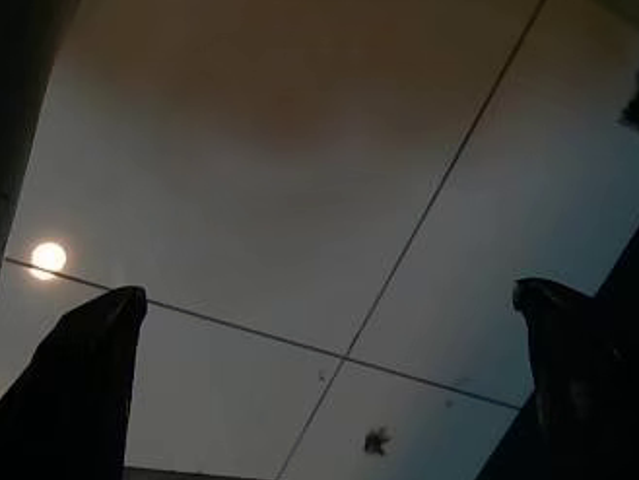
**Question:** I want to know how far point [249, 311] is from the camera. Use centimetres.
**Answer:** approximately 77.2 cm

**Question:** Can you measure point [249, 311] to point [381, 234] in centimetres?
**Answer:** approximately 15.1 cm

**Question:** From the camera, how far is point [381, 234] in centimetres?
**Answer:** approximately 78.3 cm

